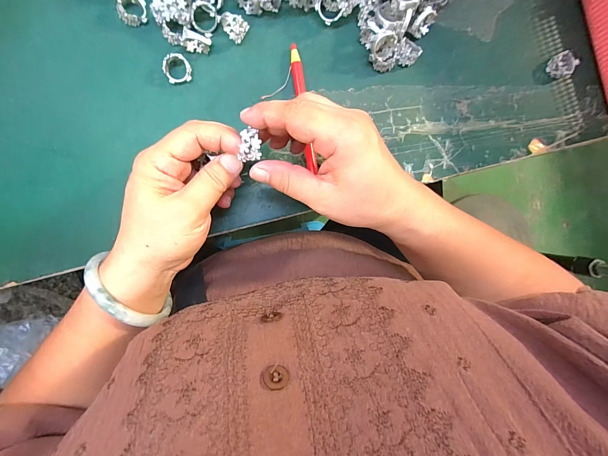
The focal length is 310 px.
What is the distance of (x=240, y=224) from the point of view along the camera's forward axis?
0.274 metres

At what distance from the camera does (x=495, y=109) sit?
11.57 inches

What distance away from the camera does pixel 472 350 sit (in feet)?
0.529

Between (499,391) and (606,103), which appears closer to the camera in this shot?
(499,391)

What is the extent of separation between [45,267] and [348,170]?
267mm

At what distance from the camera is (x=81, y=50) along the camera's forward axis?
25.6cm

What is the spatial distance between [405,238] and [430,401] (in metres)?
0.109

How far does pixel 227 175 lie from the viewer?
0.687 feet

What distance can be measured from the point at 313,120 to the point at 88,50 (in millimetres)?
222

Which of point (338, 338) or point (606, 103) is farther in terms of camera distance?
point (606, 103)

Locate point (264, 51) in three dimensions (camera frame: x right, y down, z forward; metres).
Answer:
(-0.035, -0.156, 0.272)

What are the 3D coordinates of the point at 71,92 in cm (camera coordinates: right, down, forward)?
(-19.8, -11.5, 25.5)

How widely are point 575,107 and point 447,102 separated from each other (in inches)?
4.94

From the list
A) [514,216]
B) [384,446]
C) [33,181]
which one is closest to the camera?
[384,446]

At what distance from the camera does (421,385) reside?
5.74 inches

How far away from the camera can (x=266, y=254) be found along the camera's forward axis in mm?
329

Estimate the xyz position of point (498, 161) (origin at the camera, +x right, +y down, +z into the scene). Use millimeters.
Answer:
(183, -62, 295)

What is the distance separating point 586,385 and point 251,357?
0.165 m

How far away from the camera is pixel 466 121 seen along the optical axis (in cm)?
29.1

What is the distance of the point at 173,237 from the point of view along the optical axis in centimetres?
19.1

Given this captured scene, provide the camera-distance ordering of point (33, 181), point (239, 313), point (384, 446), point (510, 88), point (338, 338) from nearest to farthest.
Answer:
point (384, 446) < point (338, 338) < point (239, 313) < point (33, 181) < point (510, 88)

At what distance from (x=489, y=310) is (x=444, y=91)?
19.9 centimetres
